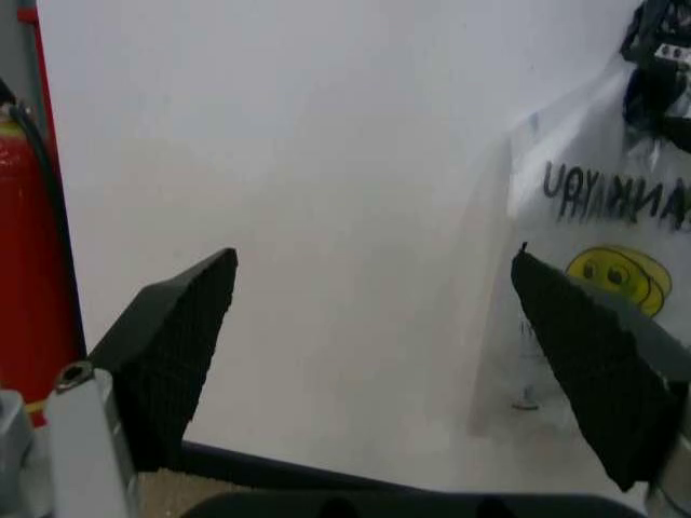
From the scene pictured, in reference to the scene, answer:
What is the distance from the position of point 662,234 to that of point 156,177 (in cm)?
66.6

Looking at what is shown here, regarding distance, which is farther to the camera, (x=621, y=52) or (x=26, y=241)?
(x=26, y=241)

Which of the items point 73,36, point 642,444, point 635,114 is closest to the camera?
point 642,444

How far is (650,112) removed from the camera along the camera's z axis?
395 millimetres

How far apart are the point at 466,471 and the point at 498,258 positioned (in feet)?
0.89

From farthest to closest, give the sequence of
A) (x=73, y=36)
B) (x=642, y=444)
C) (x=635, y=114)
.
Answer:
(x=73, y=36) → (x=635, y=114) → (x=642, y=444)

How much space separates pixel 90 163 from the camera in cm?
52.0

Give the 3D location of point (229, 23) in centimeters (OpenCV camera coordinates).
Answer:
(-14.8, -23.2, 45.0)

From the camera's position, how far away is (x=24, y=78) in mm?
529

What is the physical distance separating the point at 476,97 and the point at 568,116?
10.3cm

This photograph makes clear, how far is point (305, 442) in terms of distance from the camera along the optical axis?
591mm

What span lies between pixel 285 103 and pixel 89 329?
45.2cm

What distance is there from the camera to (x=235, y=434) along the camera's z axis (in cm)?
60.4

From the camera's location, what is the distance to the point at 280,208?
0.50 metres

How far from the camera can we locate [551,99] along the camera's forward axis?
42.9cm

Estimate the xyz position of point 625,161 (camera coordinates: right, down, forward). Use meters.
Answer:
(0.338, -0.091, 0.417)

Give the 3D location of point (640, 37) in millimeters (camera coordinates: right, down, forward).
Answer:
(331, -189, 389)

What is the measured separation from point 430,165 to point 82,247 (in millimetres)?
547

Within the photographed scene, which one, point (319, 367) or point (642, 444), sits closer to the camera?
point (642, 444)

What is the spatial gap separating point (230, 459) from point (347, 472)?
20.7 centimetres

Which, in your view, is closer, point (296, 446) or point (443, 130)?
point (443, 130)

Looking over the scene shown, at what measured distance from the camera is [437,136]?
453 millimetres

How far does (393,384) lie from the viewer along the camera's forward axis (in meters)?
0.55
